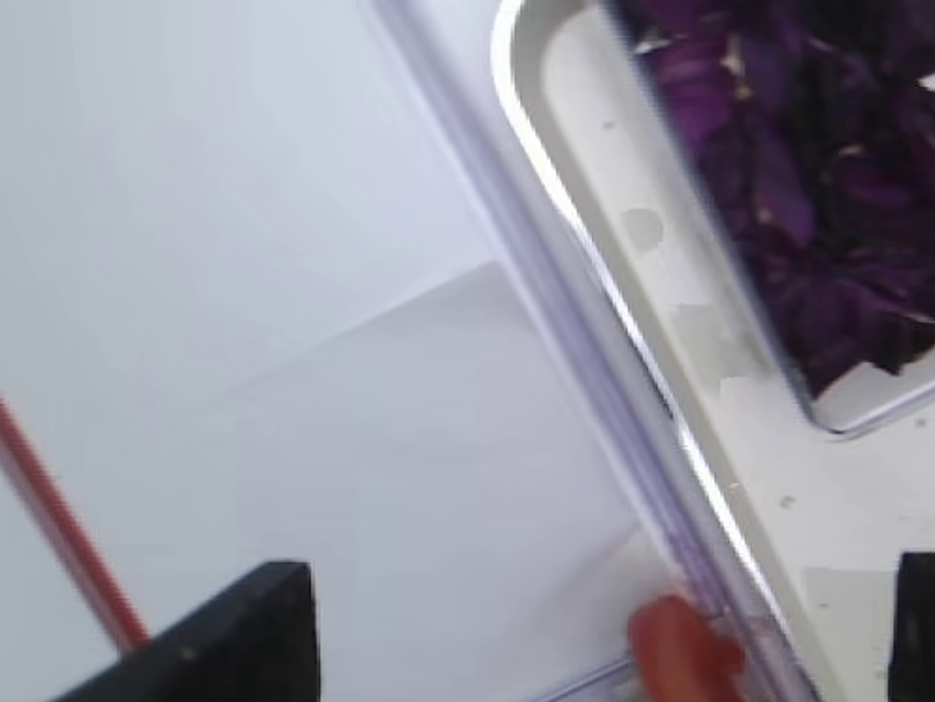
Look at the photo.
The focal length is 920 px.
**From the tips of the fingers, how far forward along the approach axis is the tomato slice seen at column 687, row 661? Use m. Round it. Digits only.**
0.10

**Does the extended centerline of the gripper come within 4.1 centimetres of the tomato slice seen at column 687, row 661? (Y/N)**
N

